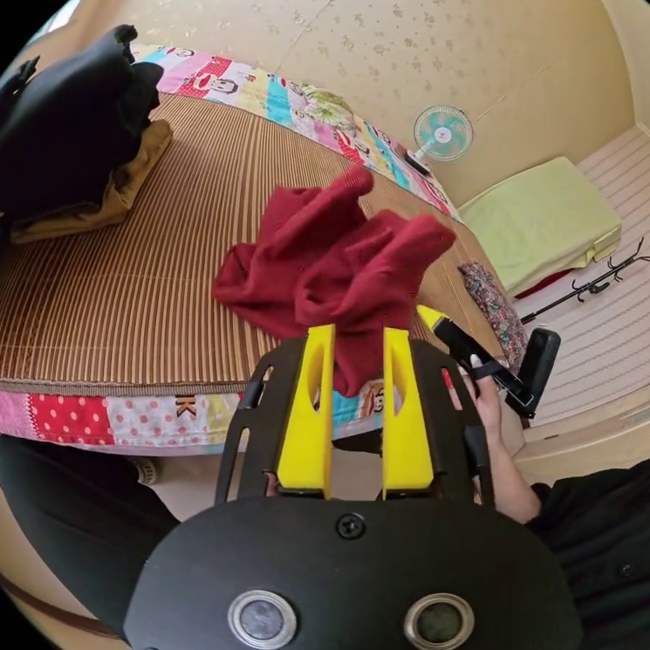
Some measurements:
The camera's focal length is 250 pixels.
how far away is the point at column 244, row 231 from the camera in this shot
Close to 39.7 cm.
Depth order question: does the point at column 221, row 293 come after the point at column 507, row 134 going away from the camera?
no
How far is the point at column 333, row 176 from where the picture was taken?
It's 65.2 cm away.
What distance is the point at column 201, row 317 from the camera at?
Looks like 30.1 cm.
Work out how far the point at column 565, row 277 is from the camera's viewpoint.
144.8 cm, roughly.
